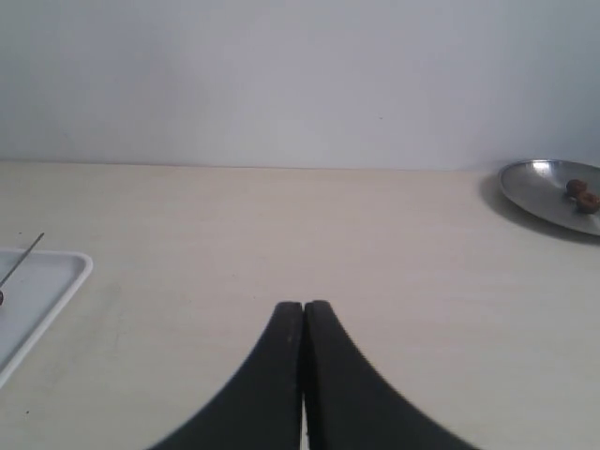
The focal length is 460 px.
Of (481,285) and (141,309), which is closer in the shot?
(141,309)

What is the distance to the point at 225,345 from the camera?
37.7 centimetres

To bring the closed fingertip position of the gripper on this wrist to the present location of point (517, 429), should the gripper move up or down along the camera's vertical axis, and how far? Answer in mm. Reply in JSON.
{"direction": "down", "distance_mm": 118}

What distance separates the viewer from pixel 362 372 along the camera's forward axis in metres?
0.081

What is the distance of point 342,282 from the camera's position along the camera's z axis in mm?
451

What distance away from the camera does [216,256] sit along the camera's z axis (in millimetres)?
483

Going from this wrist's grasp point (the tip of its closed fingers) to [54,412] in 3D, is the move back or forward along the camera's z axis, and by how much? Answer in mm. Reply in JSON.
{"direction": "forward", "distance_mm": 200}

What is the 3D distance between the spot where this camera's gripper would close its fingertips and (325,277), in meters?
0.341

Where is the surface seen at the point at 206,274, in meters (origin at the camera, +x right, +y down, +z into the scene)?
(-0.091, 0.067, 0.458)

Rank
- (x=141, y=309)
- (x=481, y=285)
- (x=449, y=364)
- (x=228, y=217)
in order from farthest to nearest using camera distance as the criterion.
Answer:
(x=228, y=217), (x=481, y=285), (x=141, y=309), (x=449, y=364)

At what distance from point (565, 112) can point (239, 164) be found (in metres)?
0.460

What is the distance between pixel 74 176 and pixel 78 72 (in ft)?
0.461

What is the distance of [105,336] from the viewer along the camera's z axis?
382 millimetres

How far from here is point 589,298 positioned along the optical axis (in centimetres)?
44.0

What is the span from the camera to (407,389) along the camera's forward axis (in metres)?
0.343

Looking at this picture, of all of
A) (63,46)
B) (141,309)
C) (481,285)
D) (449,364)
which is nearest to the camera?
(449,364)

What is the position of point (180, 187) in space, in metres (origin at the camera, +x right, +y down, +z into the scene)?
(-0.159, -0.026, 0.625)

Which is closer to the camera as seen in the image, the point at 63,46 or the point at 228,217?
the point at 228,217

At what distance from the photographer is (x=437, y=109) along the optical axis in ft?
2.080

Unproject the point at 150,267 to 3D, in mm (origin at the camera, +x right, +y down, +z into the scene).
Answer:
(-148, 61, 464)

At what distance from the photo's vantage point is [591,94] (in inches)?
24.25

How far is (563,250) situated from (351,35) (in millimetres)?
354

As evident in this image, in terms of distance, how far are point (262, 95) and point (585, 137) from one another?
1.493 feet

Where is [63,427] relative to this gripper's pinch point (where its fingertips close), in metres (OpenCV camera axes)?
(-0.158, 0.114, 0.190)

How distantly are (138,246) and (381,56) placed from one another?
378mm

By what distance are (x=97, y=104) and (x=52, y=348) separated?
15.41 inches

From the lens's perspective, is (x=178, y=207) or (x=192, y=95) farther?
(x=192, y=95)
